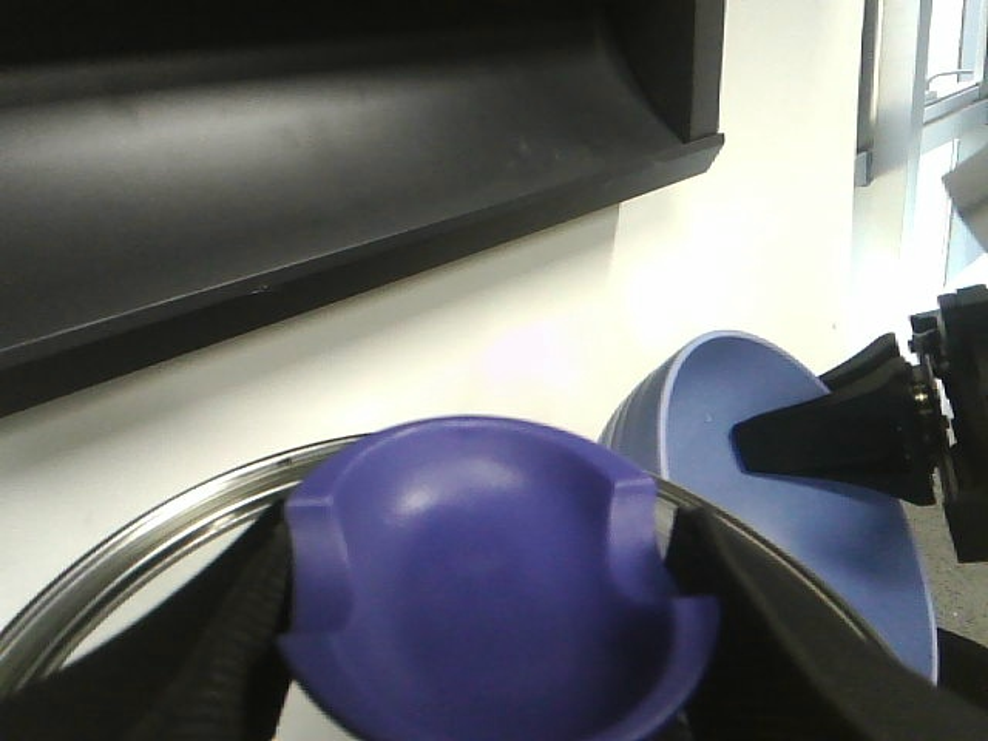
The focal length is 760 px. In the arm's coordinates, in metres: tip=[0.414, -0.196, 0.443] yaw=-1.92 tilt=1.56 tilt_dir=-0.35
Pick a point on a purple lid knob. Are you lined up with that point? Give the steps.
Purple lid knob: pixel (485, 590)
Where the gripper would land if lowered straight down: (492, 556)
Gap right in the picture ~ 0.000 m
Gap up in the picture ~ -0.011 m
Picture right, in the arm's axes = (cos(yaw), sin(yaw)) = (cos(-1.92), sin(-1.92)) = (-0.342, -0.940)
Picture up, in the arm's axes = (-sin(yaw), cos(yaw)) = (0.940, -0.342)
Move = gap right * picture right + gap up * picture up = 0.000 * (-0.342, -0.940) + (-0.011) * (0.940, -0.342) = (-0.010, 0.004) m
Target = tip + move = (0.414, -0.196) + (-0.010, 0.004) = (0.404, -0.192) m
Distance to move = sqrt((-0.010)**2 + 0.004**2) = 0.011 m
Lined up (within 0.02 m)? 0.011 < 0.02, so yes
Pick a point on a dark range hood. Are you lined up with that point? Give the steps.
Dark range hood: pixel (221, 169)
Where the gripper would land if lowered straight down: (492, 556)
Gap right in the picture ~ -0.094 m
Gap up in the picture ~ 0.193 m
Picture right, in the arm's axes = (cos(yaw), sin(yaw)) = (cos(-1.92), sin(-1.92)) = (-0.342, -0.940)
Picture up, in the arm's axes = (-sin(yaw), cos(yaw)) = (0.940, -0.342)
Move = gap right * picture right + gap up * picture up = -0.094 * (-0.342, -0.940) + 0.193 * (0.940, -0.342) = (0.214, 0.022) m
Target = tip + move = (0.414, -0.196) + (0.214, 0.022) = (0.628, -0.174) m
Distance to move = sqrt(0.214**2 + 0.022**2) = 0.215 m
Lined up (within 0.02 m)? 0.215 >= 0.02, so no
